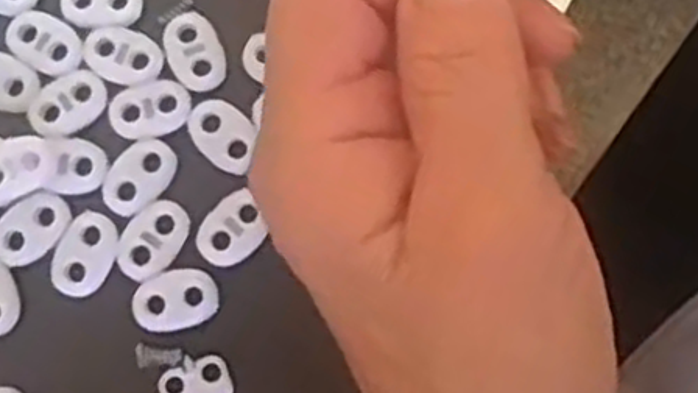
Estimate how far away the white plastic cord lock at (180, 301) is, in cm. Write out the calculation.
Edges: (131, 302), (219, 302)
Actual span ≈ 2.3 cm
Apparent span = 219 - 131 = 88 px
Focal length ≈ 1000 px
Depth = focal length * actual span / apparent span = 1000 * 2.3 / 88 = 26.1 cm
